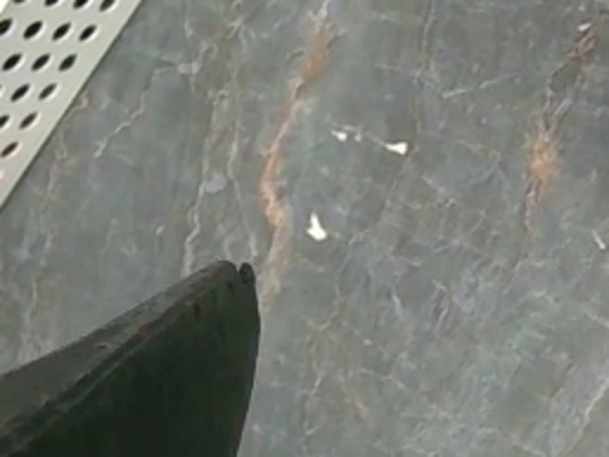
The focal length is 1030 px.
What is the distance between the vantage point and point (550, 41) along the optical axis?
365mm

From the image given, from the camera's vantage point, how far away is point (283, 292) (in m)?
0.426

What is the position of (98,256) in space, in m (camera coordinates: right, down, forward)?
(-0.082, 0.011, 0.464)

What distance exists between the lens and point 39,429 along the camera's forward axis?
97 mm

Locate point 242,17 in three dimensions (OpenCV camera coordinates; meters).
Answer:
(-0.023, -0.084, 0.421)

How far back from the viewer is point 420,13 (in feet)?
1.270

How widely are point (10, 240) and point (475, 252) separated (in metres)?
0.208

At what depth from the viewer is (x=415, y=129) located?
393 millimetres

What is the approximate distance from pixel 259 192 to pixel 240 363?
0.279 m

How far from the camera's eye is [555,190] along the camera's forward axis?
1.214 feet

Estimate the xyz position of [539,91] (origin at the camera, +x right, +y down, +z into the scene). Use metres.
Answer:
(0.086, -0.051, 0.369)

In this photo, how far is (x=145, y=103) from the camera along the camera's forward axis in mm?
446

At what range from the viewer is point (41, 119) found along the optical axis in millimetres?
449

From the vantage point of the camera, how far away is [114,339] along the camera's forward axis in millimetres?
120
